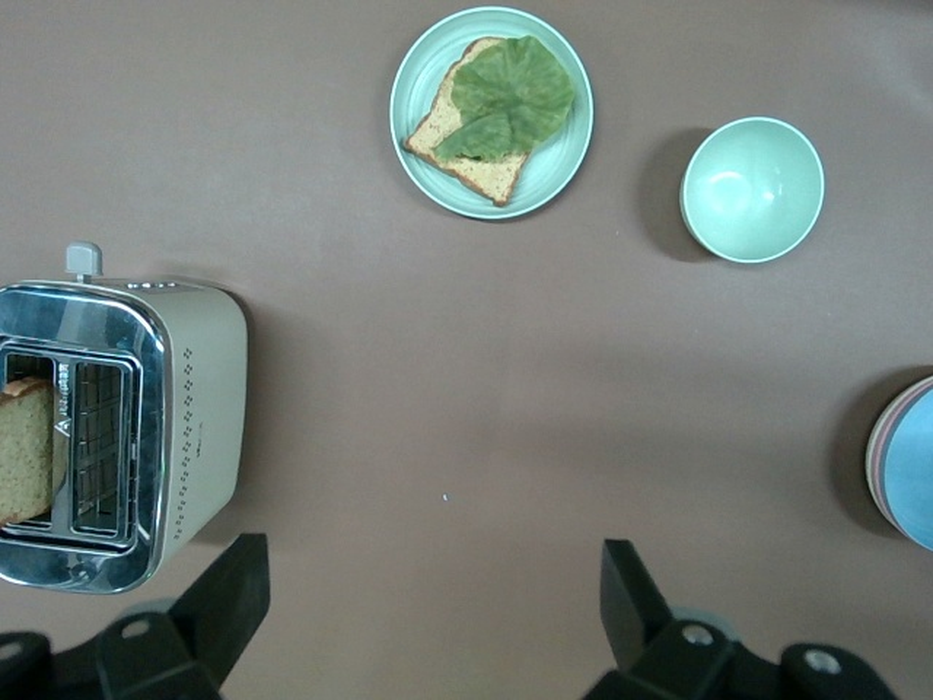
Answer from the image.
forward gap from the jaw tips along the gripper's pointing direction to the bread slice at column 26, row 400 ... 26 centimeters.
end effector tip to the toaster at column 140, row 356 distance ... 36 centimeters.
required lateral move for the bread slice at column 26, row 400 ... Left.
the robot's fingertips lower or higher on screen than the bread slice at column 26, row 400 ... Lower.
